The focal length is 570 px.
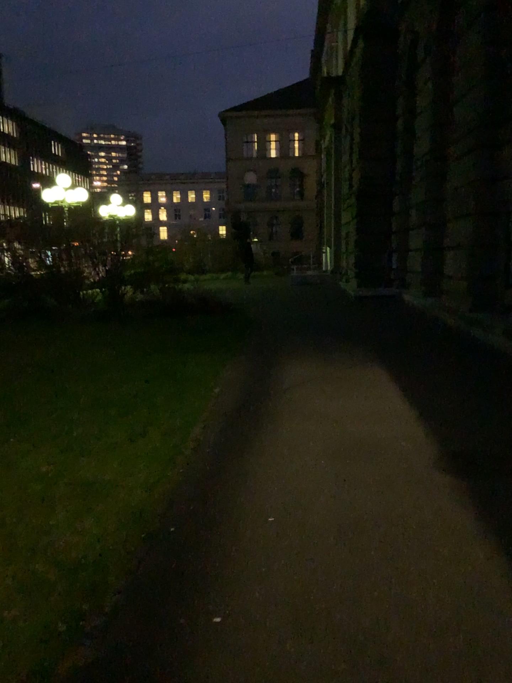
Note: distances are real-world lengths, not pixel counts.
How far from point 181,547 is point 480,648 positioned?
1413mm

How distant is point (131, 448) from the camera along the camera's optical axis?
414cm

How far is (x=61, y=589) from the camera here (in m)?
2.46

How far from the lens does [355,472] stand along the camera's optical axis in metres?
3.64

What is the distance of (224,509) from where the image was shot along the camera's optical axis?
3207 mm

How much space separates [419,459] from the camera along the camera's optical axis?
12.5 feet

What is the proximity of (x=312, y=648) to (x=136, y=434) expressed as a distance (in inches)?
103

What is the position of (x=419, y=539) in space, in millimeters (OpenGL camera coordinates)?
(811, -1015, -2803)

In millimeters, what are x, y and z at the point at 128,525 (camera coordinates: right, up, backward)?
(-679, -1025, -3029)

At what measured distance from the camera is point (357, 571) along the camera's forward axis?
2551 mm

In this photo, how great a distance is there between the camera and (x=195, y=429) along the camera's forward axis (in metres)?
4.60

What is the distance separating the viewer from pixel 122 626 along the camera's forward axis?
2236 millimetres

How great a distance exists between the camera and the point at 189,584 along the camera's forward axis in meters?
2.50

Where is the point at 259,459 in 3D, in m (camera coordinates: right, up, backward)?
(0.03, -0.87, -3.94)

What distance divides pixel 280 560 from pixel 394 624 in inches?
24.9

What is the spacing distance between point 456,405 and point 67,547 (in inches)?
135
